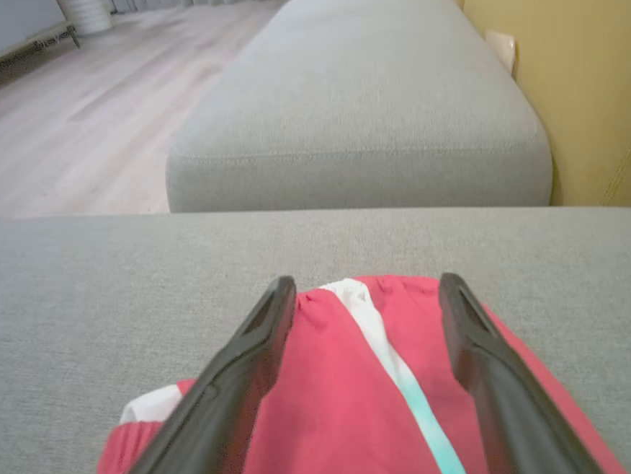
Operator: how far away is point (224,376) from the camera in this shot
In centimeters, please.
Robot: 7.4 cm
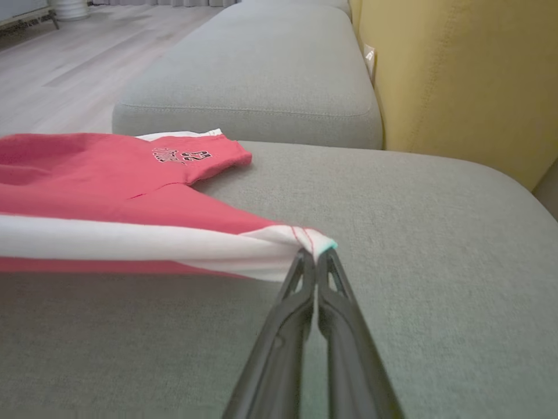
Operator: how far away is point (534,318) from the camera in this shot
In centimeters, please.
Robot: 19.5 cm
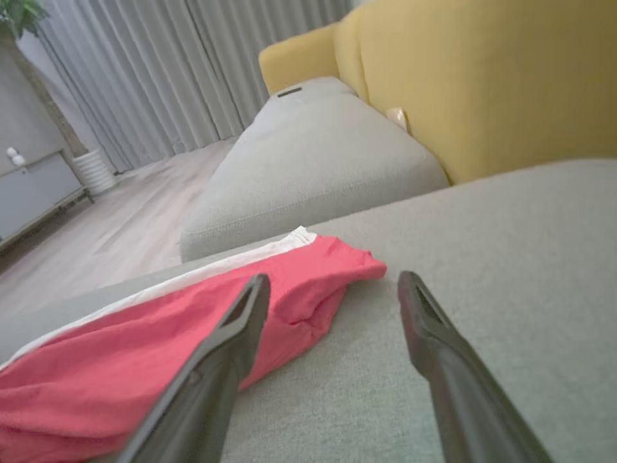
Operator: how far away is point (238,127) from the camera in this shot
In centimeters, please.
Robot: 363.5 cm
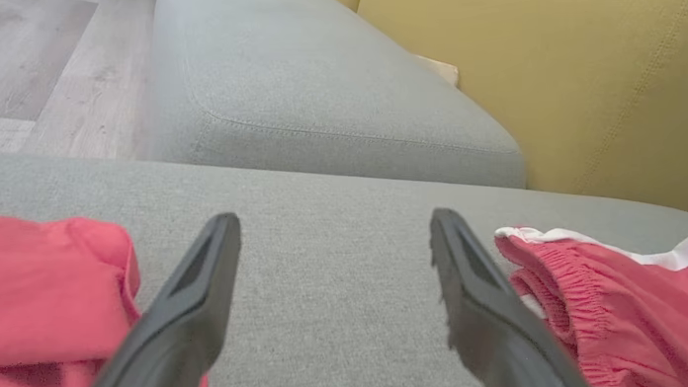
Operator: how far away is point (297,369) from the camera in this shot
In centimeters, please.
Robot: 23.5 cm
